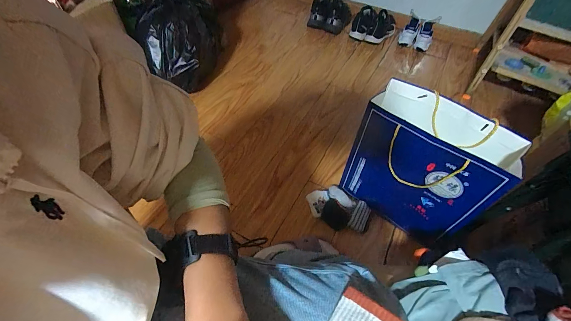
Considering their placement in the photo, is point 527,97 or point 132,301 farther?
point 527,97

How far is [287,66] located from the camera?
1332 mm

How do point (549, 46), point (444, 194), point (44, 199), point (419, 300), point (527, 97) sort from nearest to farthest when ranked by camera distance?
point (44, 199) < point (419, 300) < point (444, 194) < point (549, 46) < point (527, 97)

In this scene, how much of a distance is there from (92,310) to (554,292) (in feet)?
2.100

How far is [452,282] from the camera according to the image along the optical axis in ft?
1.567

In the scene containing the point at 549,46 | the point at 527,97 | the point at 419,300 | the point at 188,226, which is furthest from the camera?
the point at 527,97

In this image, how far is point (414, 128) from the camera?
1.873 ft

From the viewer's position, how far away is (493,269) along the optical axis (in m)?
0.488

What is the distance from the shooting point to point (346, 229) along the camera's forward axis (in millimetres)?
785

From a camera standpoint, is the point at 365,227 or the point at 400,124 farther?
the point at 365,227

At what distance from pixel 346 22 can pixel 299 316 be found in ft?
4.717

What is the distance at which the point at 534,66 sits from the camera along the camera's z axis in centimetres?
111.3

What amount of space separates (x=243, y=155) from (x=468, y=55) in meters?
1.315

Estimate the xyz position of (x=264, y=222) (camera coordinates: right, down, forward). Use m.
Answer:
(-0.061, 0.184, 0.810)

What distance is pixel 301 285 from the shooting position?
33.0cm

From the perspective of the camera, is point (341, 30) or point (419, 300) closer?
point (419, 300)

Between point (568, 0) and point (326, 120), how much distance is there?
0.924 meters

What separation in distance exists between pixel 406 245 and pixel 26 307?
2.635 ft

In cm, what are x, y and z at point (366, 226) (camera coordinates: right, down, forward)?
(23.2, 18.9, 78.7)

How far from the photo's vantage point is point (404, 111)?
69.8 centimetres

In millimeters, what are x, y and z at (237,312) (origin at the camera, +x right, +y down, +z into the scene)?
(-45, 144, 259)

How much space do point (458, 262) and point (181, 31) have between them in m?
1.077

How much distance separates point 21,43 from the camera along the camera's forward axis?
6.26 inches
